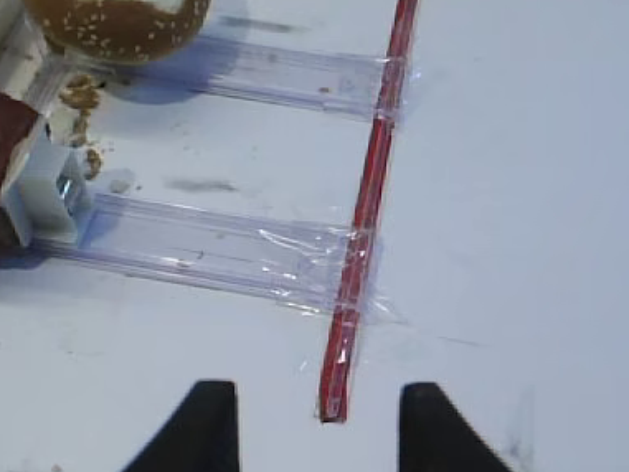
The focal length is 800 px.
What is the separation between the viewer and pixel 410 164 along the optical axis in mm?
372

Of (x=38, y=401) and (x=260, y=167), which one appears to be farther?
(x=260, y=167)

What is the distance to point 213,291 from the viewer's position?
0.331m

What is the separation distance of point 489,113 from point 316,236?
112 millimetres

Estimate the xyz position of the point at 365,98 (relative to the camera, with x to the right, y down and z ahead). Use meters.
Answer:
(0.025, -0.068, 0.395)

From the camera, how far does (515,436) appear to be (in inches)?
11.74

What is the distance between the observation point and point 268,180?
364mm

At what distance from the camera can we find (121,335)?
0.318 meters

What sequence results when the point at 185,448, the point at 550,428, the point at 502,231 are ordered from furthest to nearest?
the point at 502,231 > the point at 550,428 > the point at 185,448

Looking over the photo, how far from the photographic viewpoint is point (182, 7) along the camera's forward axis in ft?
1.168

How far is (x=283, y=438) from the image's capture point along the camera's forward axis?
11.65 inches

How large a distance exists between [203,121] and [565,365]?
0.196 m

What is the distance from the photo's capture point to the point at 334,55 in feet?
1.351

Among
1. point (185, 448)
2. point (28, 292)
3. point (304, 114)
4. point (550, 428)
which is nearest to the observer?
point (185, 448)

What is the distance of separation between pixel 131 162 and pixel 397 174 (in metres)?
0.122

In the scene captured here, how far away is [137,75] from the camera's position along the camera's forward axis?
15.75 inches

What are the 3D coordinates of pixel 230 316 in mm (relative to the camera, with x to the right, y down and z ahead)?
(-34, 32, 324)

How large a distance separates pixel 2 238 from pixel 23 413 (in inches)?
2.68

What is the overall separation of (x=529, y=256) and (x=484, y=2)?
0.165m

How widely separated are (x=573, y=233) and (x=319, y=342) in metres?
0.123

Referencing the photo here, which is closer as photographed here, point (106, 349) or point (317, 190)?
point (106, 349)

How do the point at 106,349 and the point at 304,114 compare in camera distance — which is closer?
the point at 106,349

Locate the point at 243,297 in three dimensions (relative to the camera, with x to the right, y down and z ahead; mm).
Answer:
(-29, 25, 329)
